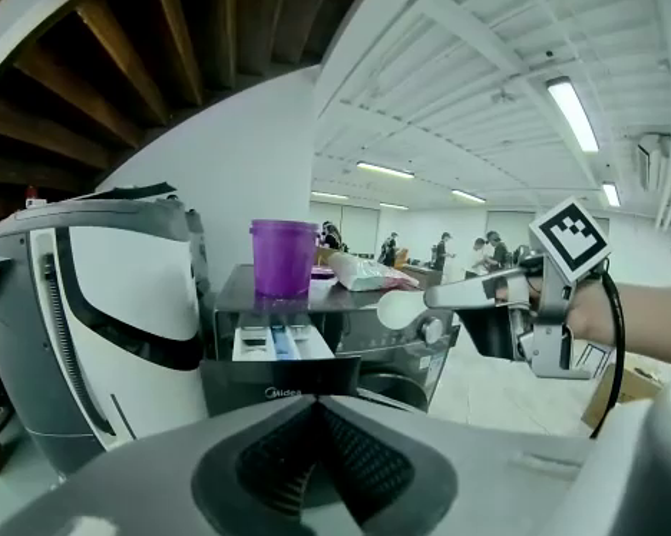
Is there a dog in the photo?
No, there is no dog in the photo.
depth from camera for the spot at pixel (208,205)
roughly 150 centimetres
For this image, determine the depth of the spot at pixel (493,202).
roughly 496 centimetres
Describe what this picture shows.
A hand-held gripper with a square marker holds a white scoop near a Midea washing machine with its detergent drawer open and a purple bucket and a bag on top, while people stand in the background of a large white room.
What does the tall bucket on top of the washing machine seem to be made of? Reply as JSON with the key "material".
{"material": "plastic"}
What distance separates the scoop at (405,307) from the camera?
roughly 25 centimetres
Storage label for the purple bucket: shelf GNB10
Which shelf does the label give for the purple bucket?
The label gives shelf GNB10.
